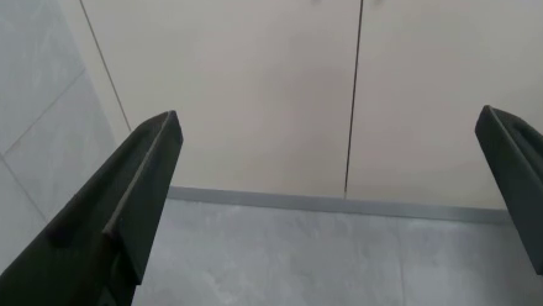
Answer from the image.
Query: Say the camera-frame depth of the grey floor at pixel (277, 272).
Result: ~84.5 cm
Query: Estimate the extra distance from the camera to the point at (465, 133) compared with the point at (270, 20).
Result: ~9.2 cm
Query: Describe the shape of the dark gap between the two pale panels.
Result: A thin, nearly straight line
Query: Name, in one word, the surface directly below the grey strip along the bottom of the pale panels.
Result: Floor
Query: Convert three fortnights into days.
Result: Three fortnights are 42 days.
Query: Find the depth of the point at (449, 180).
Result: ~74.4 cm
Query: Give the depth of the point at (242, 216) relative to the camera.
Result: ~93.5 cm
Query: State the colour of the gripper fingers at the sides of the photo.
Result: The gripper fingers are black.
